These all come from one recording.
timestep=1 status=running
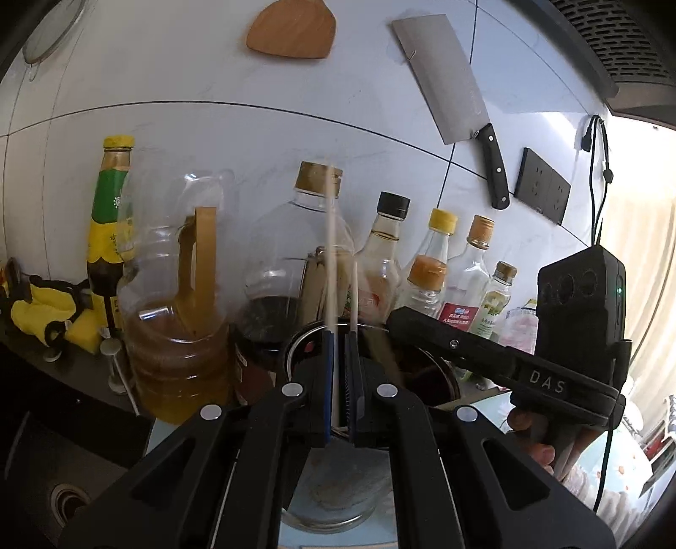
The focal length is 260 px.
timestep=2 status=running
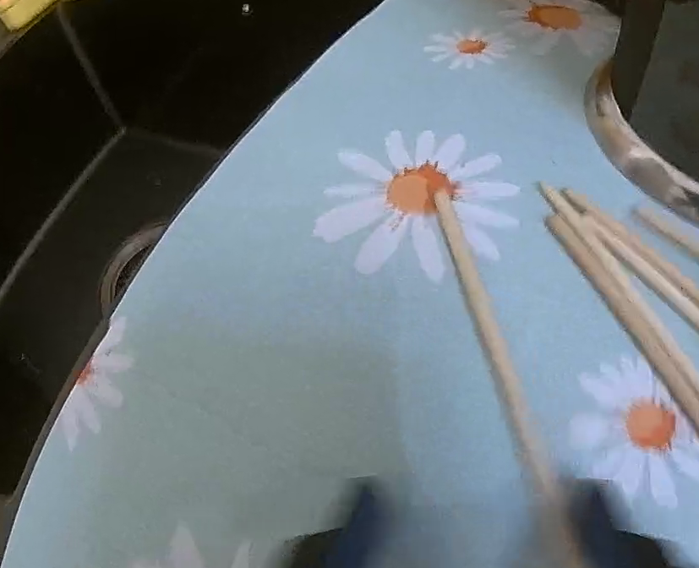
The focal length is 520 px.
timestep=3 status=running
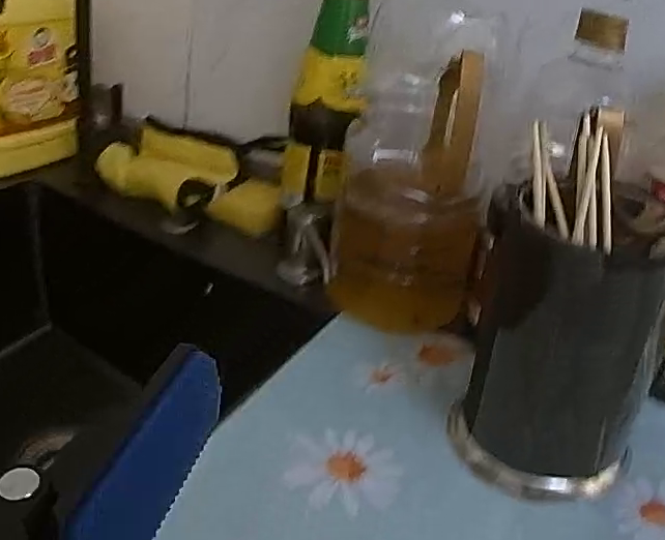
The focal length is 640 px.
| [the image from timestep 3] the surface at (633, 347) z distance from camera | 11 in. |
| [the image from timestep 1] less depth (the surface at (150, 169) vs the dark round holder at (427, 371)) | The dark round holder at (427, 371). |
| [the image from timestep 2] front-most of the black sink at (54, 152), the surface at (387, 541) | The surface at (387, 541). |
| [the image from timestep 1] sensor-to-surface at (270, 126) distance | 9 in. |
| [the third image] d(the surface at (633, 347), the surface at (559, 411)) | 2 in. |
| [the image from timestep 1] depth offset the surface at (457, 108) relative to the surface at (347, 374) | 7 in. |
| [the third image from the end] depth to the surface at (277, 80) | 9 in. |
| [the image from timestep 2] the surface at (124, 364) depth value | 6 in. |
